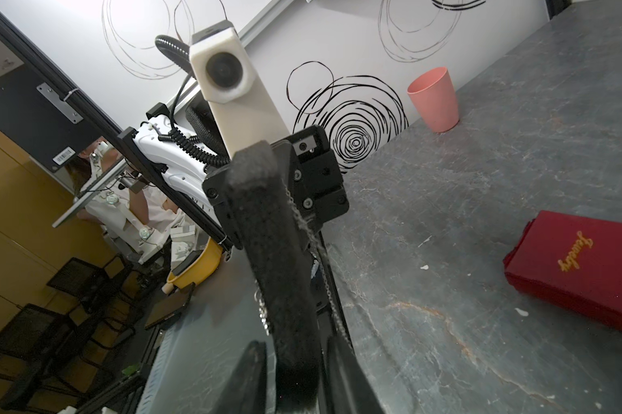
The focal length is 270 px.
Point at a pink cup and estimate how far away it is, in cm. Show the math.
Position in the image: (432, 91)
Endpoints: (423, 74), (450, 128)
Apparent size = √((450 − 423)² + (128 − 74)²) = 60 px
True size ≈ 11.9 cm
Distance = focal length × true size ÷ apparent size = 270 × 11.9 ÷ 60 = 53.5 cm
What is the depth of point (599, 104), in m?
0.383
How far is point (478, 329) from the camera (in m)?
0.291
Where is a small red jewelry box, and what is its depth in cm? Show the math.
Position in the image: (586, 263)
Endpoints: (565, 307), (599, 220)
Apparent size = √((599 − 565)² + (307 − 220)²) = 93 px
True size ≈ 8.5 cm
Distance = focal length × true size ÷ apparent size = 270 × 8.5 ÷ 93 = 24.7 cm
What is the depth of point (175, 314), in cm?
71.7
